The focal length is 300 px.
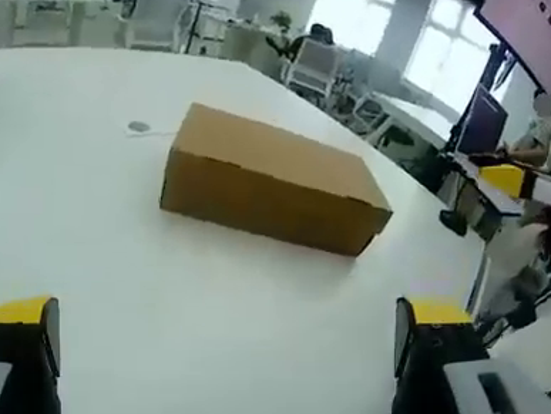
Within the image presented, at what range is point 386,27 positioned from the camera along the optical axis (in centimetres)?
396.0

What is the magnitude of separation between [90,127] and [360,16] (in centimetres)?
515.3

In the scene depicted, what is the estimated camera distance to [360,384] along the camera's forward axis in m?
0.274

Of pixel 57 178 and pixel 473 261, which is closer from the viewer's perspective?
pixel 57 178

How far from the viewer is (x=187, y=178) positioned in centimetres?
33.3

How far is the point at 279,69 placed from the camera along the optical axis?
12.446 ft

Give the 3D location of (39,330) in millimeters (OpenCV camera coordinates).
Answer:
(-71, 43, 67)

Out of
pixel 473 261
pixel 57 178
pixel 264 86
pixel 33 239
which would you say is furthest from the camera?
pixel 264 86

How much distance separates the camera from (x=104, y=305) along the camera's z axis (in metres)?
0.234

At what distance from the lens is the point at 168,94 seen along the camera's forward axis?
657 mm

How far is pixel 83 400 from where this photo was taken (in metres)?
0.161

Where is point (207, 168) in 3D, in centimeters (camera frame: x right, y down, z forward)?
(-7.6, -4.3, 32.6)

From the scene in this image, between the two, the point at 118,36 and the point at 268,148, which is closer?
the point at 268,148

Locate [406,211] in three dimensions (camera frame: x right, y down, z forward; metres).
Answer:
(0.302, 0.016, 0.644)

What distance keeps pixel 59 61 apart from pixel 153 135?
0.477 metres

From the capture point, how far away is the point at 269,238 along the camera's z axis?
1.323 ft

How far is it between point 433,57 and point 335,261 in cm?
448.5

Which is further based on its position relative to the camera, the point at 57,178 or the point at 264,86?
the point at 264,86

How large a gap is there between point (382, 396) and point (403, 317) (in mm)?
243

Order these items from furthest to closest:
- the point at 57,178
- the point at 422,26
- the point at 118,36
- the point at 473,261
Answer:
the point at 422,26 → the point at 118,36 → the point at 473,261 → the point at 57,178

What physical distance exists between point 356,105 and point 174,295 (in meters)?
2.663

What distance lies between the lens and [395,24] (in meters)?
3.849

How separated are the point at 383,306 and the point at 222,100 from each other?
2.056ft
